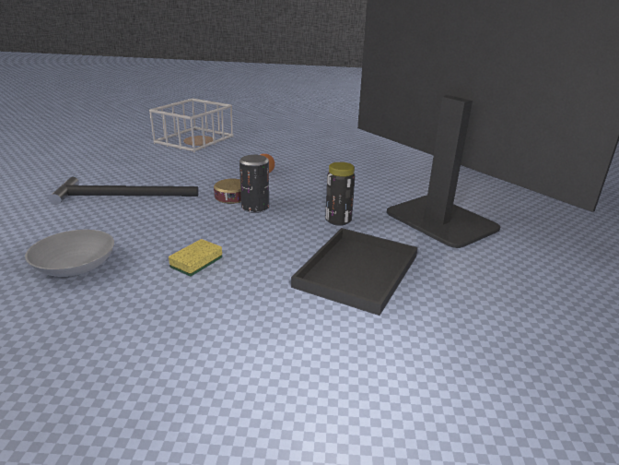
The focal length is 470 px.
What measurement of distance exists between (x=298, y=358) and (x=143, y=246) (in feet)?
1.452

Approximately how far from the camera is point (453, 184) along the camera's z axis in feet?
3.306

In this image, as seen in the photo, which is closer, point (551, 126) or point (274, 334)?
point (274, 334)

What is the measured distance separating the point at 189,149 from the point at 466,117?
2.847 feet

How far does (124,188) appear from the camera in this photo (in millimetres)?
1145

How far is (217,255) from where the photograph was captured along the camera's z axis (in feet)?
2.951

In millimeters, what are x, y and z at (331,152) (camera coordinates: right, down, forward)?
(70, -255, 1504)

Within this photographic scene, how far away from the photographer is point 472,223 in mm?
1053

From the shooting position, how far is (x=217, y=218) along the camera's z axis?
1.066 m

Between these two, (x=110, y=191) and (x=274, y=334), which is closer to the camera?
(x=274, y=334)

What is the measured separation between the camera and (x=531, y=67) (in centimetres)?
82.0

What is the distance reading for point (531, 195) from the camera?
1237 mm

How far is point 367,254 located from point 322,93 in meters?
1.561

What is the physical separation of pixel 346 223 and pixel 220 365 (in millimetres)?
486

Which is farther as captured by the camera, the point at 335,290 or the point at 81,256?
the point at 81,256

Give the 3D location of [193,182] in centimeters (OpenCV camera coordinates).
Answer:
(-30.6, -13.3, 125.2)

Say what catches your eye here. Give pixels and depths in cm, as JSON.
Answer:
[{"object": "can", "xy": [227, 191], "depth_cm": 111.9}, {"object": "tray", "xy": [356, 270], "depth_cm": 87.9}, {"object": "hammer", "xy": [118, 190], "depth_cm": 114.3}, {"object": "sponge", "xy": [195, 257], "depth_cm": 86.3}]

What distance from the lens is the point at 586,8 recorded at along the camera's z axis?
0.728 m
